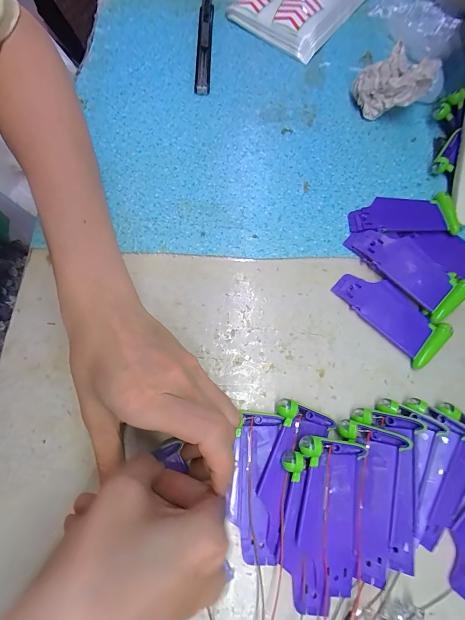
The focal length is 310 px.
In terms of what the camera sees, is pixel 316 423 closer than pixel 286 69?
Yes

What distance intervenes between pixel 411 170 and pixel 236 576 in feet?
1.179

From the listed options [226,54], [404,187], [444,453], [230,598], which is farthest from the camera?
[226,54]

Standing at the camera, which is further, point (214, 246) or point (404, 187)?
point (404, 187)

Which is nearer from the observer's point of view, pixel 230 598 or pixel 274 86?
pixel 230 598

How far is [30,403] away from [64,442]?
0.123ft

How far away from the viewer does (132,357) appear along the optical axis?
18.2 cm

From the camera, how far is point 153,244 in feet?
0.855

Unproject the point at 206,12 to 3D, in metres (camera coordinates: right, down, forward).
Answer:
(-0.028, -0.316, 0.333)

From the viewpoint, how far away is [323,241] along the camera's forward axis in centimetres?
27.2

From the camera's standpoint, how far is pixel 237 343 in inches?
9.53

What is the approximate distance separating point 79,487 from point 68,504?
0.011m

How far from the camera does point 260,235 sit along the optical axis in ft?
0.884

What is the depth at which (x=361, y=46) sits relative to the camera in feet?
1.099

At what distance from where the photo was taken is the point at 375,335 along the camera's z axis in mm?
250

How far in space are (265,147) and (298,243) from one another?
0.104 m

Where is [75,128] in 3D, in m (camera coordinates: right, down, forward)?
(-0.117, -0.135, 0.232)

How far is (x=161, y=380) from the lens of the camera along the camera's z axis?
17.4cm

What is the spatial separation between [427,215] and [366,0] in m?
0.274

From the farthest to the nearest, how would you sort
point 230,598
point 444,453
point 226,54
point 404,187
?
1. point 226,54
2. point 404,187
3. point 444,453
4. point 230,598

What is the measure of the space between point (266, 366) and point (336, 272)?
99mm

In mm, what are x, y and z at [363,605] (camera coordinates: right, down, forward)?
(80, 182, 193)

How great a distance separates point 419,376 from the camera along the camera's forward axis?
0.242 metres
